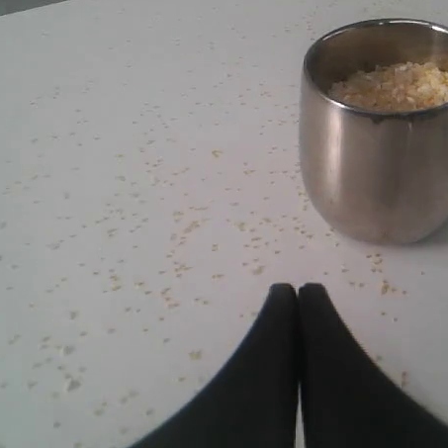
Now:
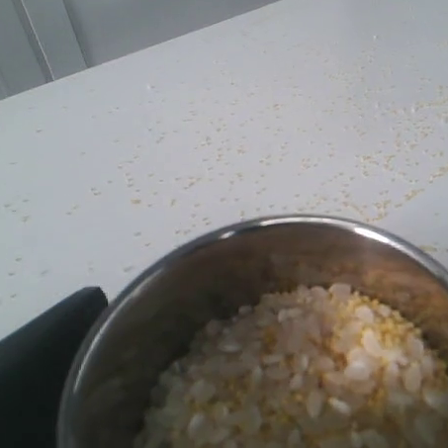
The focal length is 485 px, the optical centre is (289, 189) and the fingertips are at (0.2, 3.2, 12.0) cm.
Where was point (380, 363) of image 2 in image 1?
[436, 91]
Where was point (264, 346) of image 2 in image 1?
[384, 79]
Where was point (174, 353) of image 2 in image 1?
[340, 79]
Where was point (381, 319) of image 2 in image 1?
[444, 78]
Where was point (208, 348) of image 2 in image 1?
[356, 78]
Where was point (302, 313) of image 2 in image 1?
[405, 69]
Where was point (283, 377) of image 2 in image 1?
[389, 89]
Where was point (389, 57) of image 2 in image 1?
out of view
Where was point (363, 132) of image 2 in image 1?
out of view
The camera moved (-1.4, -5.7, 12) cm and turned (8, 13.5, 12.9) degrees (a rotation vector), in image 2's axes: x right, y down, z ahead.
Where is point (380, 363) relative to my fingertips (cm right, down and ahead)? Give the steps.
In image 1: (436, 91)
Lens distortion: small
With the camera's turn undone = (436, 91) rotated by (-8, -13.5, -12.9) degrees = (300, 146)
Disparity in y = 146 - 363 = -217 px
Pixels from centre = 146 - 189 = -43 px
Depth = (focal length * move down - pixels from centre * move ahead) / disparity = (485 * (-5.7) - (-43) * 12) / (-217) = (-2764.5 - (-516)) / (-217) = -2248.5 / (-217) = 10.4 cm
Right of the camera = (x - centre x) * depth / focal length = (380 - 289) * 10.4 / 485 = 2.0 cm
Down from the camera = (y - centre y) * depth / focal length = (363 - 189) * 10.4 / 485 = 3.7 cm
Offset = (right, down, depth) - fingertips = (2.0, 3.7, 10.4) - (0.2, 3.2, 12.0) = (1.8, 0.5, -1.6) cm
Between the fingers? yes
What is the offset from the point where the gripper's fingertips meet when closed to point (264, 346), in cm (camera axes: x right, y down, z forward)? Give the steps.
In image 1: (384, 79)
Lens distortion: small
With the camera's turn undone = (384, 79) rotated by (-8, -13.5, -12.9) degrees = (250, 144)
Disparity in y = 144 - 346 = -202 px
Pixels from centre = 144 - 189 = -45 px
Depth = (focal length * move down - pixels from centre * move ahead) / disparity = (485 * (-5.7) - (-45) * 12) / (-202) = (-2764.5 - (-540)) / (-202) = -2224.5 / (-202) = 11.0 cm
Right of the camera = (x - centre x) * depth / focal length = (264 - 289) * 11.0 / 485 = -0.6 cm
Down from the camera = (y - centre y) * depth / focal length = (346 - 189) * 11.0 / 485 = 3.6 cm
Offset = (right, down, depth) - fingertips = (-0.6, 3.6, 11.0) - (0.2, 3.2, 12.0) = (-0.8, 0.4, -1.0) cm
Between the fingers? yes
